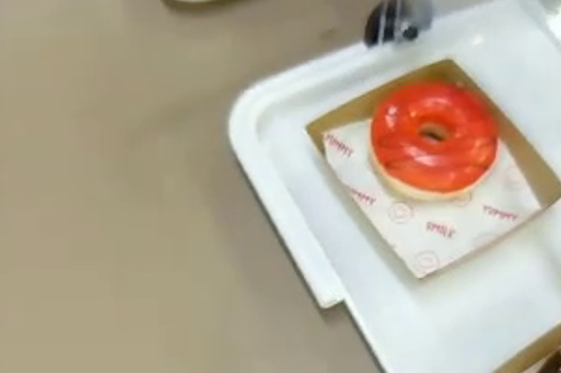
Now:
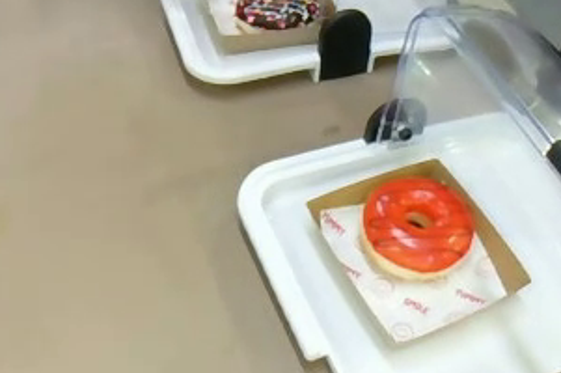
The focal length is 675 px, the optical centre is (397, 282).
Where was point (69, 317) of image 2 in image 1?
[62, 288]
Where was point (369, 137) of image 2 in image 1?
[370, 39]
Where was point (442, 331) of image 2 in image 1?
[471, 256]
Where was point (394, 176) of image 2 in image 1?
[401, 83]
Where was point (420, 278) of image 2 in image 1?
[441, 198]
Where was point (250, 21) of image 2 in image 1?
out of view
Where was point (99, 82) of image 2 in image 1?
[69, 19]
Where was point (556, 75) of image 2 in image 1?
out of view
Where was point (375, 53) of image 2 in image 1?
out of view
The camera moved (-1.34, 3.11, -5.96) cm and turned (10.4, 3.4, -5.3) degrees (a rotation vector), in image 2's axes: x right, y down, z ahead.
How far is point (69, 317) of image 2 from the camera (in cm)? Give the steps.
Match in image 1: (62, 288)
Lens distortion: too large to triangulate
Depth ≈ 47.4 cm
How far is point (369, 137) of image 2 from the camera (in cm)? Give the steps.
Match in image 1: (370, 39)
Lens distortion: too large to triangulate
Depth ≈ 57.1 cm
